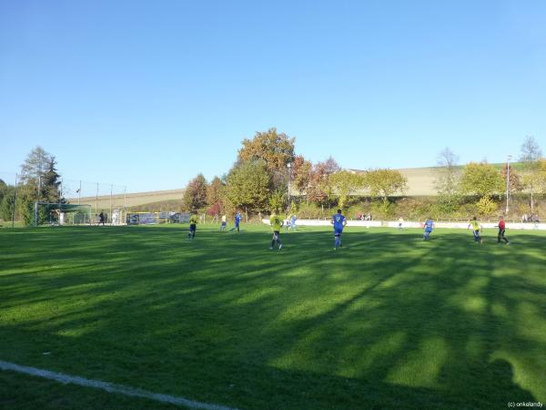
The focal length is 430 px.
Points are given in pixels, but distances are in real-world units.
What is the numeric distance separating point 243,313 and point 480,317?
4724mm

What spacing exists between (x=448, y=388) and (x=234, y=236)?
28.2m

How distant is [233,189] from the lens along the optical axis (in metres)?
73.4

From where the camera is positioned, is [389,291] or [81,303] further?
[389,291]

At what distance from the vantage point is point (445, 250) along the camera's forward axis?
870 inches

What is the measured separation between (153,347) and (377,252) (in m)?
15.6

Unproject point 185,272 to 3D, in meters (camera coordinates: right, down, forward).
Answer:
(-2.78, 2.14, 13.55)

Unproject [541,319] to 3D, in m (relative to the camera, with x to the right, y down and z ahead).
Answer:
(5.35, 2.27, 8.52)

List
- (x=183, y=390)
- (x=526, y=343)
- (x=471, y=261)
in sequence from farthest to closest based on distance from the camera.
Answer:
1. (x=471, y=261)
2. (x=526, y=343)
3. (x=183, y=390)

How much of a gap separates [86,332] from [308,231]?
118 feet

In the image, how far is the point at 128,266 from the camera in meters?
14.9

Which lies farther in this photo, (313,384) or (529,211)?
(529,211)

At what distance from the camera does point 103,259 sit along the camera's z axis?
16688 mm

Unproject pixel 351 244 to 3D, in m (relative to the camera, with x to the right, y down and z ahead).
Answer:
(4.62, 2.32, 25.14)

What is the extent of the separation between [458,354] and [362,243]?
19775mm

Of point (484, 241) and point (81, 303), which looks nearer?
point (81, 303)

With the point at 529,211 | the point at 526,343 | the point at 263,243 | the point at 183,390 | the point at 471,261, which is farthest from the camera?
the point at 529,211

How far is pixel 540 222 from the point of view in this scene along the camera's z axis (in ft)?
180

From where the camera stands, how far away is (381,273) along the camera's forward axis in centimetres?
1386

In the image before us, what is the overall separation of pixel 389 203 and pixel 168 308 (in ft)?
242

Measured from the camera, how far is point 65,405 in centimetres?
445

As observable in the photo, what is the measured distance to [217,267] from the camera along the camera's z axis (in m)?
14.8

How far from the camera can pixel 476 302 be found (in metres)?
9.83
